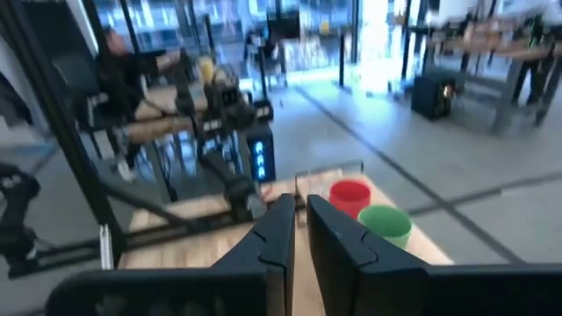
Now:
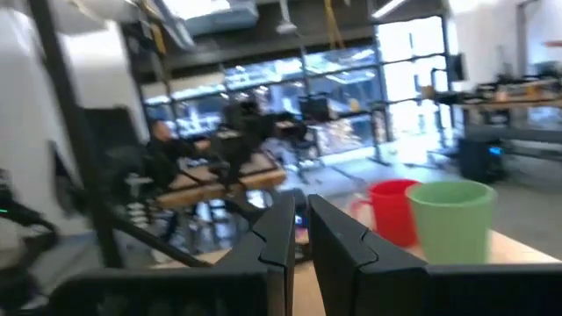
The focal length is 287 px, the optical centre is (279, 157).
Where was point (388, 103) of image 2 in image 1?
[360, 23]
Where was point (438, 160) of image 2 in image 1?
[395, 92]
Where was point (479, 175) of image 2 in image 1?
[427, 112]
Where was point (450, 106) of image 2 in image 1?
[419, 35]
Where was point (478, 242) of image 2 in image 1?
hidden
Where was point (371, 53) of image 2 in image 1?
out of view
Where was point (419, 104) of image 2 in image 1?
[390, 28]
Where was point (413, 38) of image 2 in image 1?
out of view
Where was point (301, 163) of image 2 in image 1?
[265, 79]
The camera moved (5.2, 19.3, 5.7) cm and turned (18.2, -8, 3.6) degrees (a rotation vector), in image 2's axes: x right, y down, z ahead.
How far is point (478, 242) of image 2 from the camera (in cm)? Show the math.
Match in image 1: hidden, so can't triangulate
Depth by eye: about 31.0 cm
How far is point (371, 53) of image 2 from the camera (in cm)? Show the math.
Match in image 1: out of view, so can't triangulate
Depth by eye: about 460.9 cm
